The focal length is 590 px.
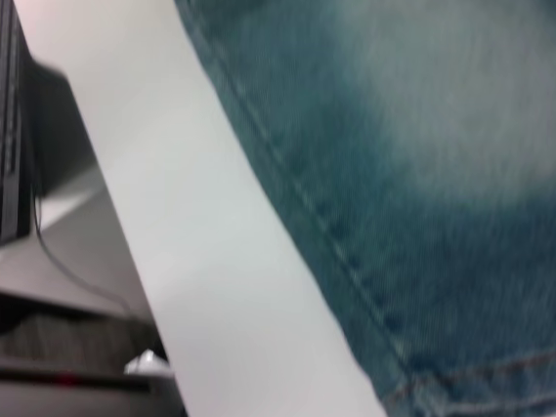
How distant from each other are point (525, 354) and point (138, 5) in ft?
1.15

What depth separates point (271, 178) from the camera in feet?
1.07

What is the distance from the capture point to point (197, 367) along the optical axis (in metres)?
0.32

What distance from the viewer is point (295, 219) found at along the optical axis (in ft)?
1.02

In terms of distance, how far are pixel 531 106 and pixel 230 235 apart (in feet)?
0.55

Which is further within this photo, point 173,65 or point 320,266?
point 173,65

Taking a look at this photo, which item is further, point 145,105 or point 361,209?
point 145,105

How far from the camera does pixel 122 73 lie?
0.42m

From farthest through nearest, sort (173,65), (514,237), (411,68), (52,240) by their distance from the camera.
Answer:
(52,240) > (173,65) > (411,68) > (514,237)

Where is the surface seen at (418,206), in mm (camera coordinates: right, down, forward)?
(67, -1, 281)

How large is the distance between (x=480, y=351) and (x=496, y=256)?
0.134 feet

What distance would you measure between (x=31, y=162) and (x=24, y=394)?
0.27m

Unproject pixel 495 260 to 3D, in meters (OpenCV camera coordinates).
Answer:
(0.094, 0.022, 0.257)

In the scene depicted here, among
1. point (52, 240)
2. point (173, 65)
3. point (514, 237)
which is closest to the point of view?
point (514, 237)

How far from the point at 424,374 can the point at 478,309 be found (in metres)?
0.04

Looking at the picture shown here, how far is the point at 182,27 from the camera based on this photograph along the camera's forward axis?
0.41 metres

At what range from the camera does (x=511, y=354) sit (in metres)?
0.24

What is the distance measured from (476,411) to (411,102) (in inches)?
5.83

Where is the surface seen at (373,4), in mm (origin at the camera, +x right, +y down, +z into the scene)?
(53, -114, 329)

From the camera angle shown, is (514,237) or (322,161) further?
(322,161)

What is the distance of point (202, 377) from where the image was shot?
1.031 feet

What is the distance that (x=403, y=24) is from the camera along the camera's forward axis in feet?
1.04

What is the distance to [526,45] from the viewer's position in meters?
0.28
